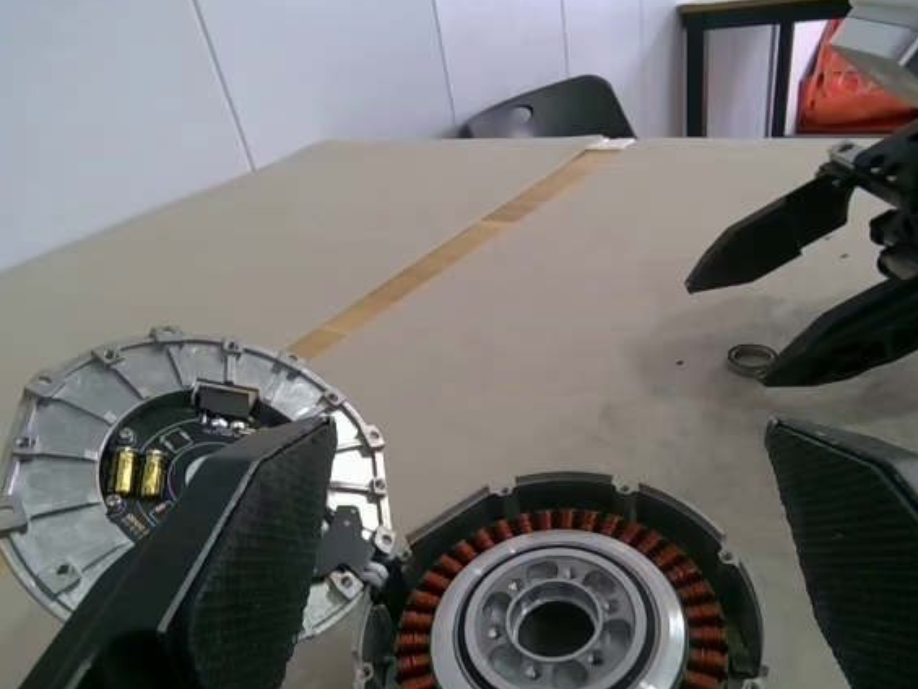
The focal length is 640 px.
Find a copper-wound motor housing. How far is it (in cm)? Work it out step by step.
Position in the image: (564, 626)
Edges: (361, 623), (761, 623)
Apparent size = 761 - 361 = 400 px
True size ~ 9.2 cm
Distance from the camera = focal length * true size / apparent size = 640 * 9.2 / 400 = 14.7 cm
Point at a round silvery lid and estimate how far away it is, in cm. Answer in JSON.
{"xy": [116, 424], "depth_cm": 14.8}
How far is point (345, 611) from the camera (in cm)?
15.0
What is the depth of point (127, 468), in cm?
14.5
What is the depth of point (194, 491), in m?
0.070
